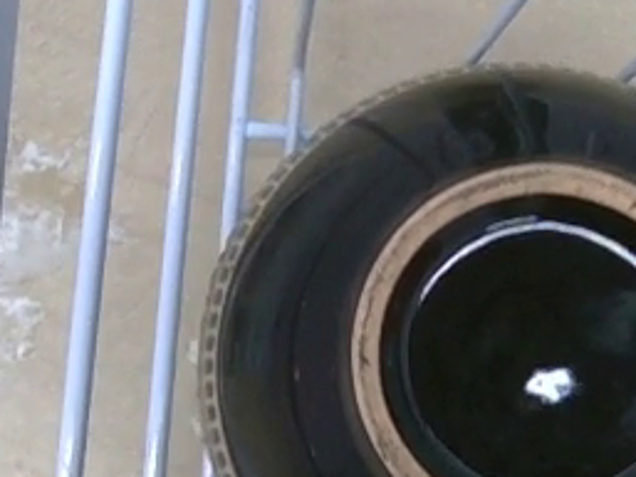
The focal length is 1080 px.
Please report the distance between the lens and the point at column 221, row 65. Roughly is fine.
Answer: About 248 mm
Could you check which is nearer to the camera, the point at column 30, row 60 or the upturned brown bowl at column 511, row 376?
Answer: The upturned brown bowl at column 511, row 376
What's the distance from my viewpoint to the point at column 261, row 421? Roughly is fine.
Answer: About 158 mm
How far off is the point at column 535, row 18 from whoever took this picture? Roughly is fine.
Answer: About 243 mm
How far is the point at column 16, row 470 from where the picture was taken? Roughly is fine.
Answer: About 235 mm
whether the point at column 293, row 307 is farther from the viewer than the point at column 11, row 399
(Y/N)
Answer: N
